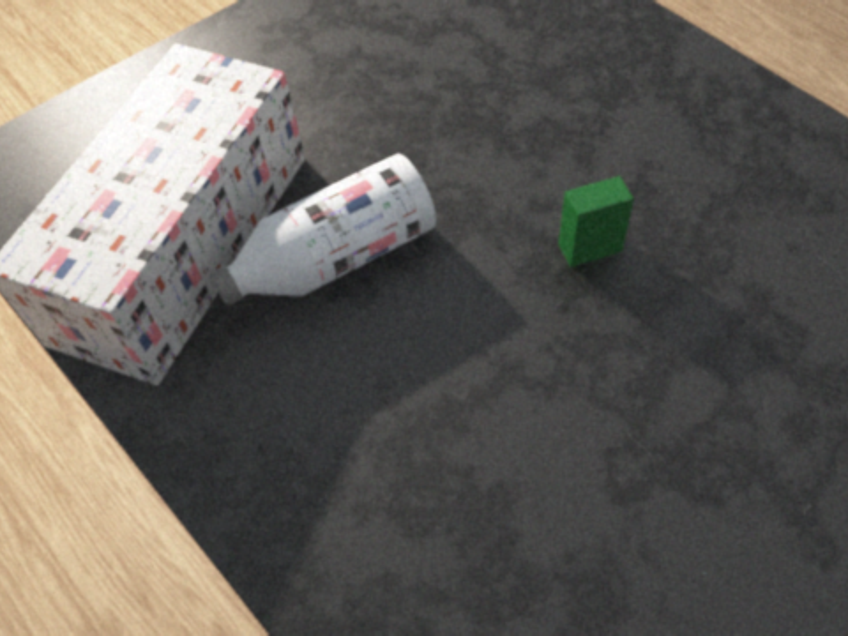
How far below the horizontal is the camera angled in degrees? 57°.
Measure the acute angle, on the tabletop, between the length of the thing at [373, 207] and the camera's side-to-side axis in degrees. 32°.
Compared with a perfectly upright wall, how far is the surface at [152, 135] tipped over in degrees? 90°.
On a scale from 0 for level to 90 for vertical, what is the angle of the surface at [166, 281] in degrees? 90°.
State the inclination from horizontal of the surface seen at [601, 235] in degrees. 90°.
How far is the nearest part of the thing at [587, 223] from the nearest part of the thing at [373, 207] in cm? 10.5 centimetres.
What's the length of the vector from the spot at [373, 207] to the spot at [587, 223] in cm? 17.2 centimetres.
